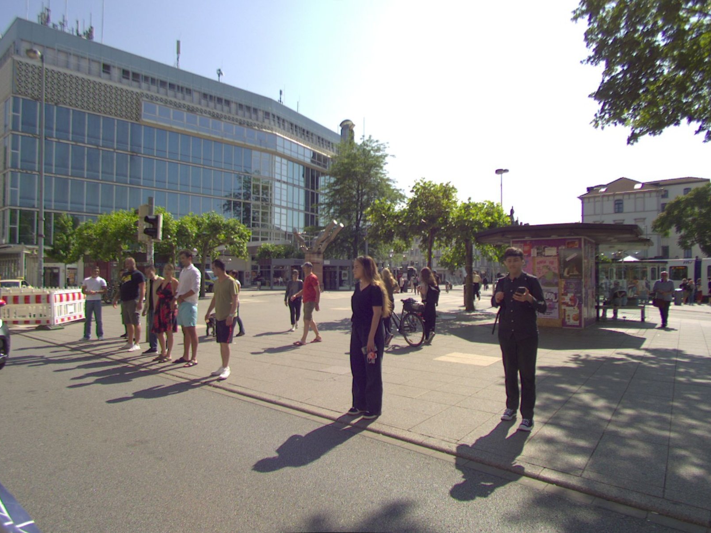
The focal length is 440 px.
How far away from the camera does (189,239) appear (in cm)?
2832

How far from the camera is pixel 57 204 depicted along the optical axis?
5169 cm

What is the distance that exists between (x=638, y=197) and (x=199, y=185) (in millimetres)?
71633

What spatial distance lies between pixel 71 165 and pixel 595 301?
59.2 m

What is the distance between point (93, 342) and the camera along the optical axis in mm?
10250

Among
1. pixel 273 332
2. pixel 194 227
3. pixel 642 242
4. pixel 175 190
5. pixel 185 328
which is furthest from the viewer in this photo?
pixel 175 190

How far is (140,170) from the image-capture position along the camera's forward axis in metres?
58.1

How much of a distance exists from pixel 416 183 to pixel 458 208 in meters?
1.68

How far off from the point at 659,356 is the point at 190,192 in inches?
2480

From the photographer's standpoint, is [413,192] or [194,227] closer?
[413,192]

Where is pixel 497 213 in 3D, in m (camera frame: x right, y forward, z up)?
(5.13, 16.26, 1.86)

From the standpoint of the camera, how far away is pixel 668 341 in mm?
10447

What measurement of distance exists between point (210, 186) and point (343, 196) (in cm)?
1983

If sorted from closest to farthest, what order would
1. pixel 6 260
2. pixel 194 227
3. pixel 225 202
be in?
pixel 194 227, pixel 6 260, pixel 225 202

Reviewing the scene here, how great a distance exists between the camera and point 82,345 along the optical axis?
976cm

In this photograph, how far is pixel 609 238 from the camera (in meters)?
13.2

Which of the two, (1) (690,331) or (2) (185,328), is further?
(1) (690,331)

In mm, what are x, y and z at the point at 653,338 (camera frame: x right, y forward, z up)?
(7147, 10917, -1684)

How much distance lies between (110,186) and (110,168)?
242cm

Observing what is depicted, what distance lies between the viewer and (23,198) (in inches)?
1957

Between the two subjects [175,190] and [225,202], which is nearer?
[175,190]

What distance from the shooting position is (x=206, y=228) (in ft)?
98.4

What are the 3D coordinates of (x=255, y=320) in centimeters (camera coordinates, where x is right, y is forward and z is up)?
(-351, 1550, -185)
